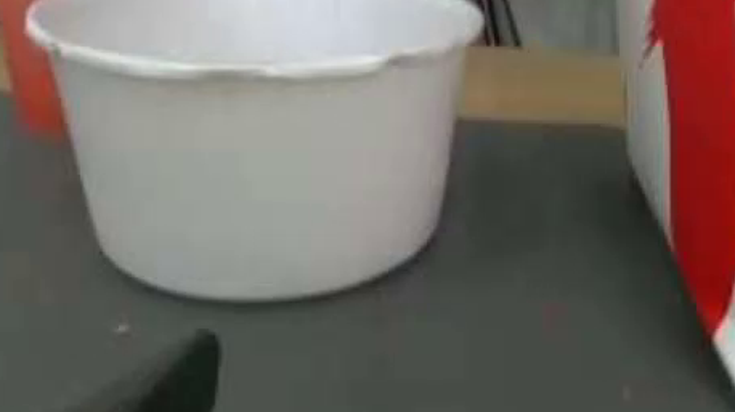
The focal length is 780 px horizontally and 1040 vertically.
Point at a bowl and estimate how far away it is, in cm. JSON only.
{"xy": [259, 114], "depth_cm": 33.0}
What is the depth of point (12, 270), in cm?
39.2
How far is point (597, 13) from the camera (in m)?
3.094
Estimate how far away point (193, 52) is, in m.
0.507
